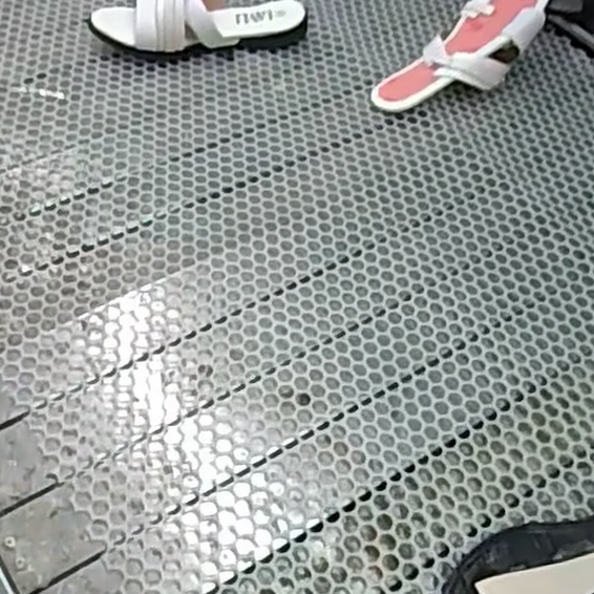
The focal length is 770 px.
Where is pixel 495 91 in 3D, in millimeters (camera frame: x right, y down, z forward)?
(219, -227, 897)

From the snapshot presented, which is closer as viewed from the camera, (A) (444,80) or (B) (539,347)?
(B) (539,347)

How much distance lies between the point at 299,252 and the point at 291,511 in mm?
253

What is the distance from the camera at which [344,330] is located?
2.249 feet

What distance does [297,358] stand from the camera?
65.7cm

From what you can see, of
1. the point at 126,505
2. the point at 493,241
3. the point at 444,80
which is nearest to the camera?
the point at 126,505

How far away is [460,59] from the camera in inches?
34.21

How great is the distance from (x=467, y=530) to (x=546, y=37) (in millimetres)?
649

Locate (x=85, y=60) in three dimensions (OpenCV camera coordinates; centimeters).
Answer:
(-23.9, -26.7, 86.8)

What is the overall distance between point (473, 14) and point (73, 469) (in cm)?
66.7

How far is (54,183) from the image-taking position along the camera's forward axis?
752mm

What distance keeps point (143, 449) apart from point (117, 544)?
7.8 cm

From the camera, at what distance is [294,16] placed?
0.921 metres

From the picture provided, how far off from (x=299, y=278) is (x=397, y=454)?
187mm

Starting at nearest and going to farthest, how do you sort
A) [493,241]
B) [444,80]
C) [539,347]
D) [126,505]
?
[126,505]
[539,347]
[493,241]
[444,80]

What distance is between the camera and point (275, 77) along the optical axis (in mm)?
899

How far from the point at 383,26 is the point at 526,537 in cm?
64.3

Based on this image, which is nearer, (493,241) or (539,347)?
(539,347)

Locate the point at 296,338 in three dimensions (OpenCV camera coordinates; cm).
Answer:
(-0.1, 3.6, 66.9)

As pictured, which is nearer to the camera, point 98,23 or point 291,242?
point 291,242

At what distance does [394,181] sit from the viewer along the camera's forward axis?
0.815m

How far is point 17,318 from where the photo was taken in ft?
2.111

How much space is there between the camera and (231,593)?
0.532m
